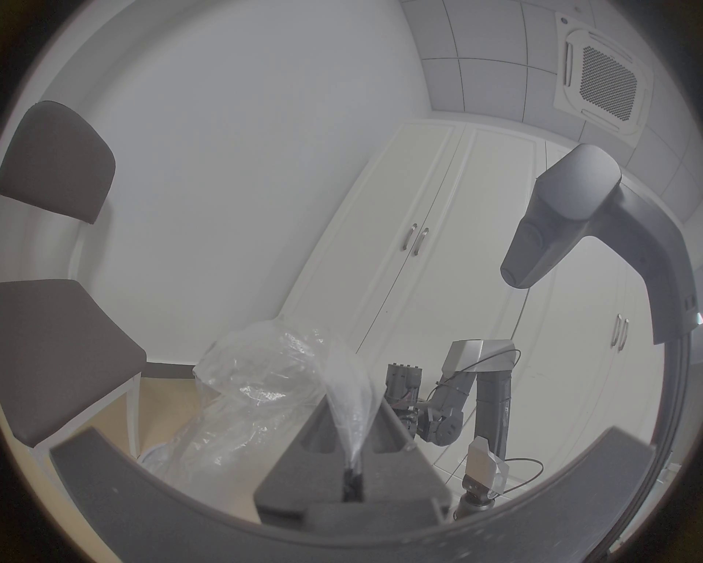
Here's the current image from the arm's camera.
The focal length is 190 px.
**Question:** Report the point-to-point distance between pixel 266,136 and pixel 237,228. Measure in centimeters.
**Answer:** around 39.8 cm

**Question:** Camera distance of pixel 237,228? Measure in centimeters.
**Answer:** around 70.1 cm

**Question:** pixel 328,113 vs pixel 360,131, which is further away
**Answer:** pixel 360,131

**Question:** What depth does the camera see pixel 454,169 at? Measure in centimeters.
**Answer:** around 63.5 cm

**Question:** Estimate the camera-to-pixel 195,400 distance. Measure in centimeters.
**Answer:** around 61.8 cm

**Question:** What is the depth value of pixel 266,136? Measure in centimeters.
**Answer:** around 60.8 cm

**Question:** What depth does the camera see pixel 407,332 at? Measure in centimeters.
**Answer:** around 56.0 cm

